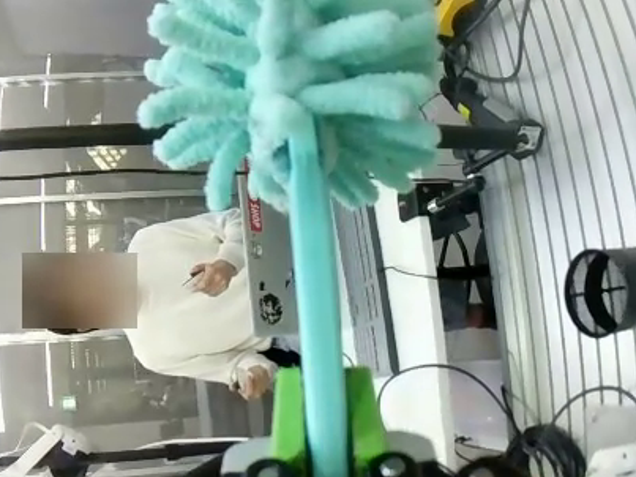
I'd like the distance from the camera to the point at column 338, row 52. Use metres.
about 0.151 metres
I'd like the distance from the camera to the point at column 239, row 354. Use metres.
about 1.616 metres
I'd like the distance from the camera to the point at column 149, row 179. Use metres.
about 2.596 metres
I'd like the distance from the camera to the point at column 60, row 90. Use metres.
about 2.578 metres
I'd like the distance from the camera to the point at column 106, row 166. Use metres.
about 2.527 metres
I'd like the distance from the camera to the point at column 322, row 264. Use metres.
about 0.133 metres
